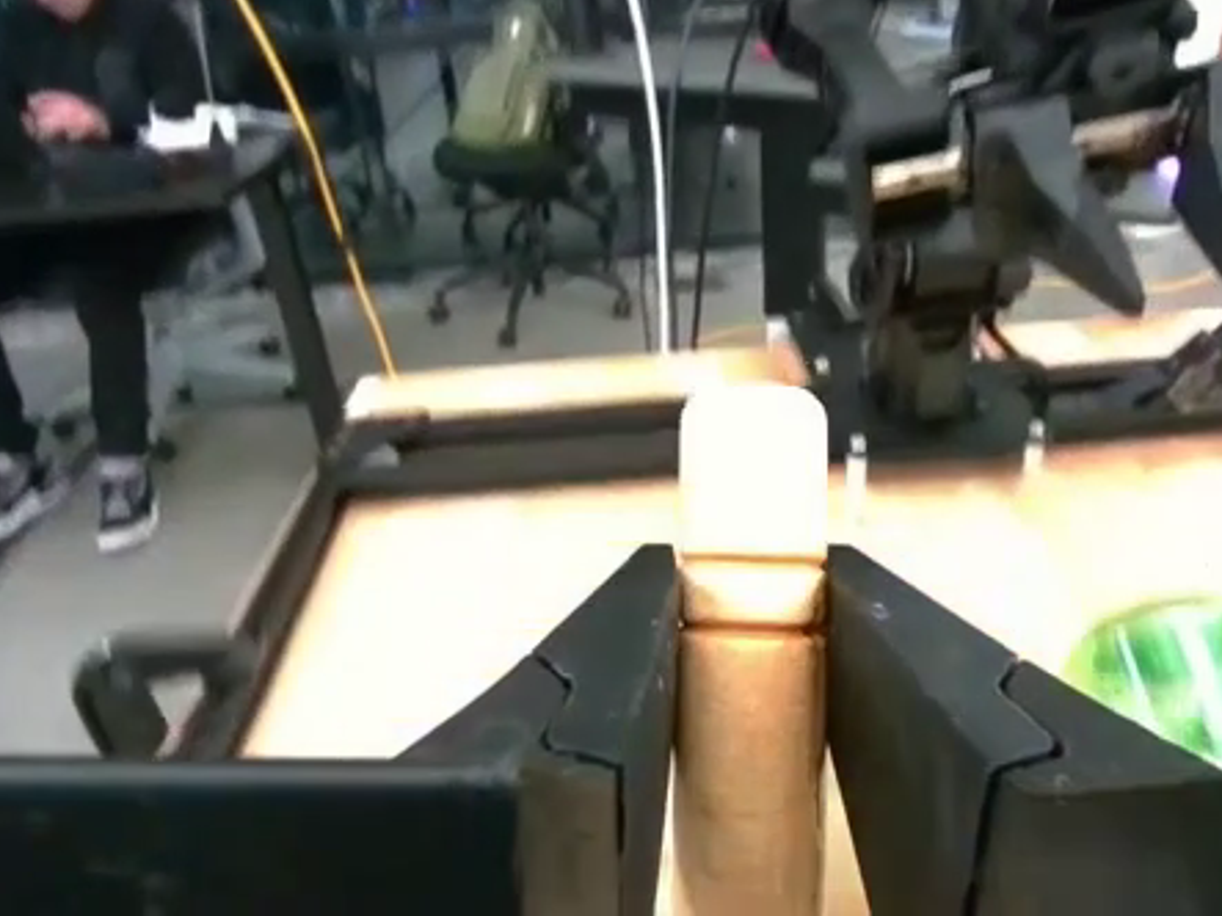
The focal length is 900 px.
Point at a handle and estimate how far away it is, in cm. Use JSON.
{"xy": [139, 658], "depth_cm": 39.2}
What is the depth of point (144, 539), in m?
2.017
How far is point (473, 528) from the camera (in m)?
0.517
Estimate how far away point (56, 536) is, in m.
2.054
